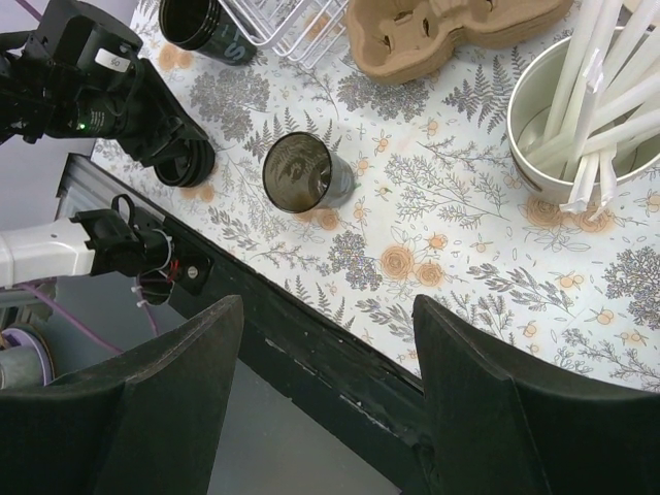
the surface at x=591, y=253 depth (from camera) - 397 mm.
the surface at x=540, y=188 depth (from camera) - 335 mm.
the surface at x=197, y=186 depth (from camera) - 634 mm.
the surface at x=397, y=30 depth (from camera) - 449 mm.
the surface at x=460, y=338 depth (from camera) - 100 mm.
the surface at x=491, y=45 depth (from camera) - 391 mm.
